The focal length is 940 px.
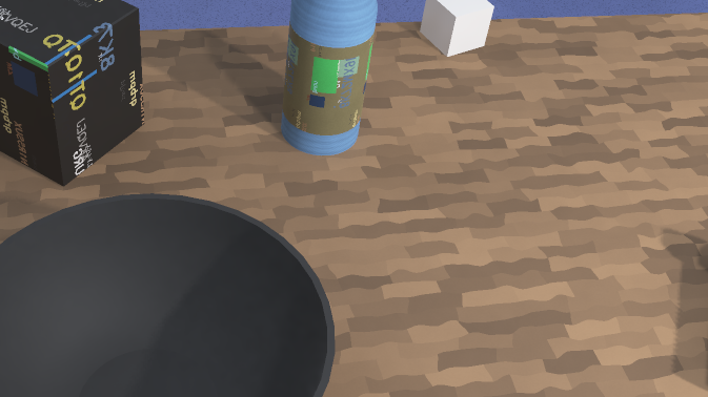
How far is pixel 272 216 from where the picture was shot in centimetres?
48.4

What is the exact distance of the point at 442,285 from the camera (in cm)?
46.4

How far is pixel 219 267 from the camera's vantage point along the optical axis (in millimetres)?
417

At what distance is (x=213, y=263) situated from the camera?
0.417 meters

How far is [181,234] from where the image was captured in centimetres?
41.5

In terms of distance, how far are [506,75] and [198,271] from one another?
0.267m

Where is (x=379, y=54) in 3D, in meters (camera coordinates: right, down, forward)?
(0.016, -0.092, 0.596)

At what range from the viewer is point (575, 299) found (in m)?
0.468

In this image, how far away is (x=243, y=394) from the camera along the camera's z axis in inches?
15.71

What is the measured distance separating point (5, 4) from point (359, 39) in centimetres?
17.5

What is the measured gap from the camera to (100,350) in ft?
1.337

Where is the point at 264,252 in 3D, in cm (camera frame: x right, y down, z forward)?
(-3.9, 2.3, 40.4)

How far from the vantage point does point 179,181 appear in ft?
1.621

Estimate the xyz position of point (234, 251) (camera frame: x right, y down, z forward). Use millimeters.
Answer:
(-53, 23, 412)
